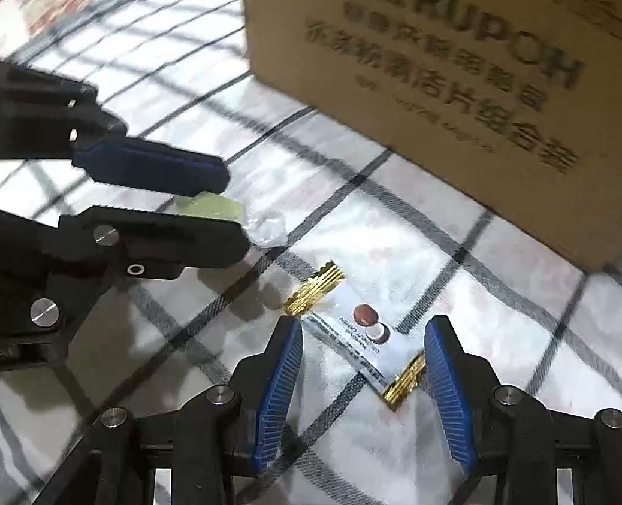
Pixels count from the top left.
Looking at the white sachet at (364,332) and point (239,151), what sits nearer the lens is the white sachet at (364,332).
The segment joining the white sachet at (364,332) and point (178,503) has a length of 9.6 cm.
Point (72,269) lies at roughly 7.6 cm from the camera.
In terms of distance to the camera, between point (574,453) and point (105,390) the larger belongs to point (105,390).
